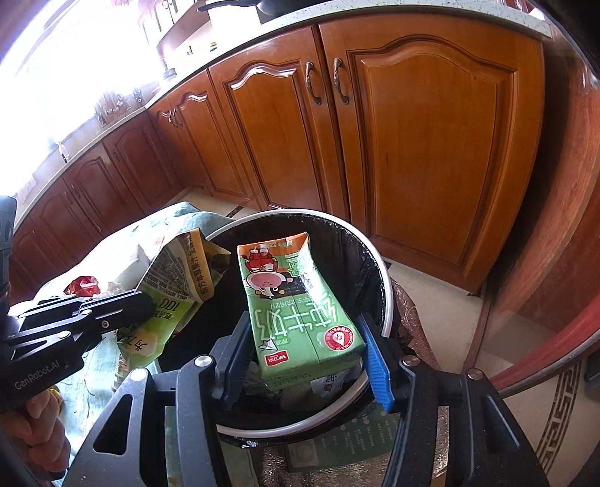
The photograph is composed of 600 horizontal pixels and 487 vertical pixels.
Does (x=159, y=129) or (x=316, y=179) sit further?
(x=159, y=129)

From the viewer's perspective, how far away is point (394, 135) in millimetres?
418

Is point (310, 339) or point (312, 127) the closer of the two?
point (310, 339)

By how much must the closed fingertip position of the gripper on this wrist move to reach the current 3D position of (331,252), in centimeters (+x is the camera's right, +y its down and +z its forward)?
(2.6, -4.1, 9.7)

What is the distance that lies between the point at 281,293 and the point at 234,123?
0.786 meters

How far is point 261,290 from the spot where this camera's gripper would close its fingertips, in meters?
0.032

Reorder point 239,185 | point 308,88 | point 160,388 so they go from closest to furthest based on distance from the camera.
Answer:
point 160,388
point 308,88
point 239,185

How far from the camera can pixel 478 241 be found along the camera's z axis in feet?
1.472

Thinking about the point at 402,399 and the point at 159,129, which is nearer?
the point at 402,399

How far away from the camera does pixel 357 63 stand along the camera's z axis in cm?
33.3

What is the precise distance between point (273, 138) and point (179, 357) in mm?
658

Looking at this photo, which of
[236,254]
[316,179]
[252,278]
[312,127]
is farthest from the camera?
[316,179]

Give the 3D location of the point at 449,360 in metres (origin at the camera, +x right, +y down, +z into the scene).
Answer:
(0.393, 0.283, 0.491)

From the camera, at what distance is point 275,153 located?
0.687 m

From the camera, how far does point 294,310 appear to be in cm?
10.8

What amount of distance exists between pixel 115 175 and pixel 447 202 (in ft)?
5.464

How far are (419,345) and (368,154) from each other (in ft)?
1.428

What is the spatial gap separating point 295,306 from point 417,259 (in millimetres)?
627

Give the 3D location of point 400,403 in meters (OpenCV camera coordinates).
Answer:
(0.033, 0.050, 0.062)

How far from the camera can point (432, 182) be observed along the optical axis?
44.1cm

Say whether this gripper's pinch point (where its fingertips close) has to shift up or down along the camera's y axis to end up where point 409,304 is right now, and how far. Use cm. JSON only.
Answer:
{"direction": "down", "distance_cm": 6.3}

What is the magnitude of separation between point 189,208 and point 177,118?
2.516 ft

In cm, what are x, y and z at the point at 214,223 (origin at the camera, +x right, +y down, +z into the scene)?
(-13.4, -4.9, 32.6)

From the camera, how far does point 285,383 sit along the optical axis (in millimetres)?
91

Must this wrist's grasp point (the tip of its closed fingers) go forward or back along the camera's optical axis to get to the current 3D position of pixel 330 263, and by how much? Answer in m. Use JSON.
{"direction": "forward", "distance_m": 0.107}

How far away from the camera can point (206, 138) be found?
85.2cm

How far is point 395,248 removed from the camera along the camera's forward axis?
26.28 inches
